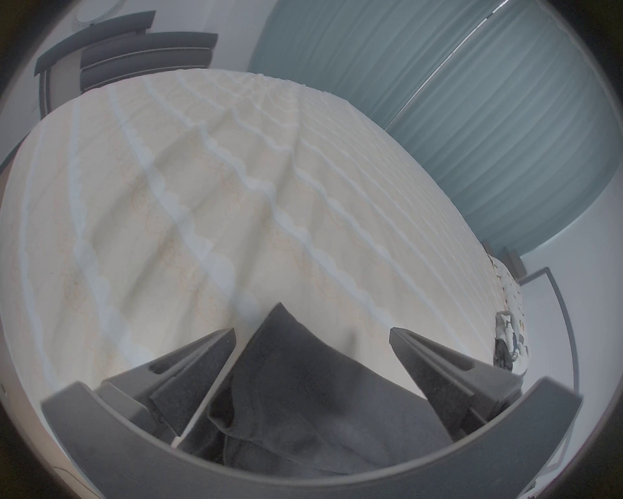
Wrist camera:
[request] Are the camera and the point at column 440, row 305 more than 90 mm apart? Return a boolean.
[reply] True
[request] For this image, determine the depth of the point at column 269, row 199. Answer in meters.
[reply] Around 0.156 m.
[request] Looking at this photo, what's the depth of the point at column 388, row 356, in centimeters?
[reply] Around 13.9 cm.
